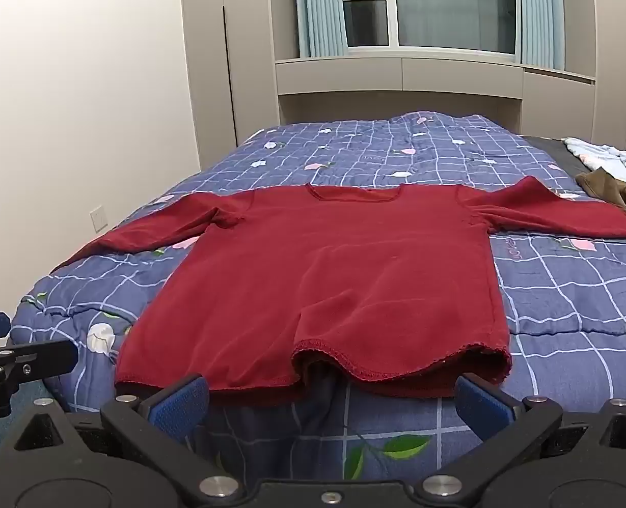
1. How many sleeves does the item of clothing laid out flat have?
It has two sleeves.
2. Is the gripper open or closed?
Open
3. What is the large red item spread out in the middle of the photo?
A long-sleeved top
4. Please determine how far apart the point at (429, 273) and the dark red sweater seen at (327, 280) are. Give it in m. Format: JSON
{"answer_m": 0.108}
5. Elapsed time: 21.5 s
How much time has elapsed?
The elapsed time is 21.5 seconds.
